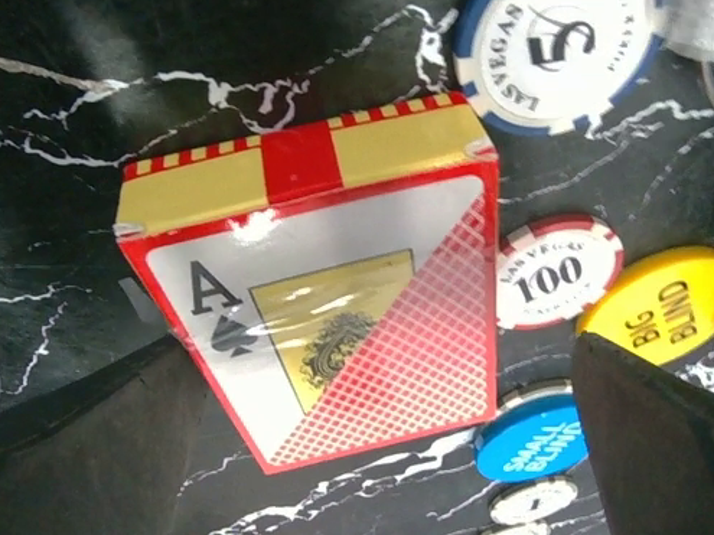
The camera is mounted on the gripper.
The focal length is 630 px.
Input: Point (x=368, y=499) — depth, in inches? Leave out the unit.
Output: 9.5
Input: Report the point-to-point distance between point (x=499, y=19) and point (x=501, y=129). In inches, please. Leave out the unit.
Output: 0.9
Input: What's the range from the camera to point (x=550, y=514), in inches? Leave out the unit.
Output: 11.4
